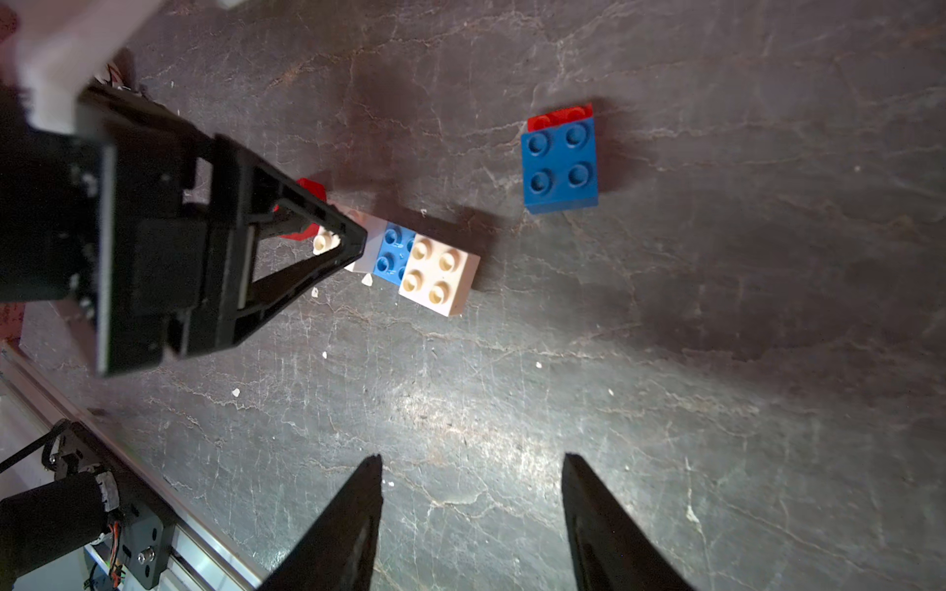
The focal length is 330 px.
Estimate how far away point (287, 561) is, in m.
0.060
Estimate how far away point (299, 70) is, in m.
0.256
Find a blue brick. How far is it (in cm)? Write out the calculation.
Pixel: (559, 158)
Edge pixels: (523, 169), (596, 163)
Size in the image = √((596 - 523)² + (169 - 163)²) = 73 px
Real size ≈ 3.1 cm
Depth = focal length × real size / size in the image = 330 × 3.1 / 73 = 14.0 cm
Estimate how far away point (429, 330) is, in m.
0.213
